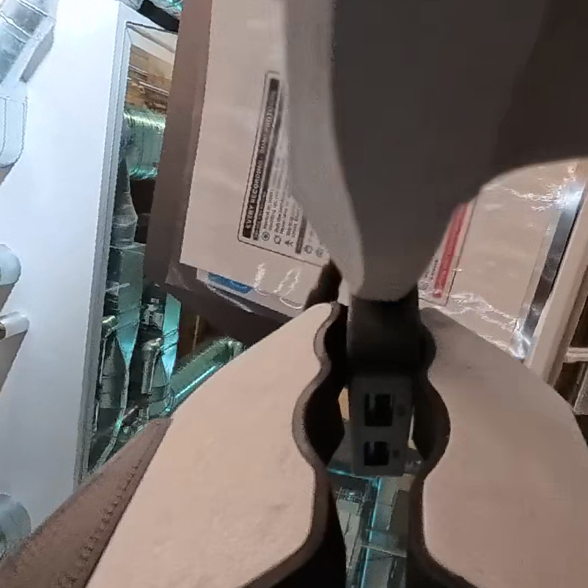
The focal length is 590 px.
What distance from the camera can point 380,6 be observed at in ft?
0.12

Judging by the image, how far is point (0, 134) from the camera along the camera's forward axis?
2830 mm

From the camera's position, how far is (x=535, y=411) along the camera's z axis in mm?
89

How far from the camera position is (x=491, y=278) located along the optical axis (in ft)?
1.26

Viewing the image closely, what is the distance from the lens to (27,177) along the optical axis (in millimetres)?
3019

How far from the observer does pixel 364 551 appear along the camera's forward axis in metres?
3.72

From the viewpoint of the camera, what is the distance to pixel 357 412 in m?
0.11

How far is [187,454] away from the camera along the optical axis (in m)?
0.09

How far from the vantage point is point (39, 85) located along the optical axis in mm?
2928
